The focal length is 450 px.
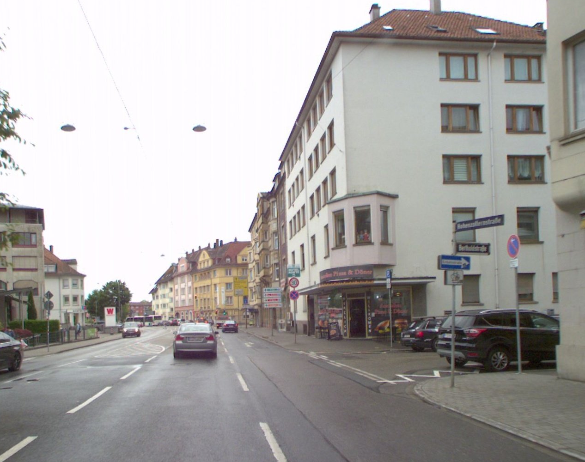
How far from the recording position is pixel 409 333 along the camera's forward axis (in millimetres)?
20126

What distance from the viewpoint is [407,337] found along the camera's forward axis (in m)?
20.4

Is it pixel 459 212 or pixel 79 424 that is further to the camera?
pixel 459 212

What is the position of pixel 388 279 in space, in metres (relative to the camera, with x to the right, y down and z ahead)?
(4.47, 2.45, 22.83)

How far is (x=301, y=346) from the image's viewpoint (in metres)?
23.1

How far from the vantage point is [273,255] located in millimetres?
48663

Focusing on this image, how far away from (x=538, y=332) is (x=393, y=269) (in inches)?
371

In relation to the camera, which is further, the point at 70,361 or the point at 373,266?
the point at 373,266

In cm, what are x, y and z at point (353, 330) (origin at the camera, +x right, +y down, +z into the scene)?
(377, 636, 2915)

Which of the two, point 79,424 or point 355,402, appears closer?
point 79,424

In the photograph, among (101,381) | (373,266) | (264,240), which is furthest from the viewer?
(264,240)

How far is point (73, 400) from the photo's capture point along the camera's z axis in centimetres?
765

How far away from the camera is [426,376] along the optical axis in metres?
11.7

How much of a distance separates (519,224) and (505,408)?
24.4 metres

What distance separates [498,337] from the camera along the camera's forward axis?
12.6 meters

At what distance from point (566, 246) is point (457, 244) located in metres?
16.0

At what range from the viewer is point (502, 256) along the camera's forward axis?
1050 inches

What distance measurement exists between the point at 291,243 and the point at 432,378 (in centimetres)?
2994

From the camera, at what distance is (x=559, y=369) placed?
10082mm

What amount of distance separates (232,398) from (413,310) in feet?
59.9

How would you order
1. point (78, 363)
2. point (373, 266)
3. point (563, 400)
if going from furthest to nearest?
point (373, 266)
point (78, 363)
point (563, 400)

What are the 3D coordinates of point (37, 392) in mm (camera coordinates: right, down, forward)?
(-5507, 3381, 8526)

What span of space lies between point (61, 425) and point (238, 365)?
8194 millimetres
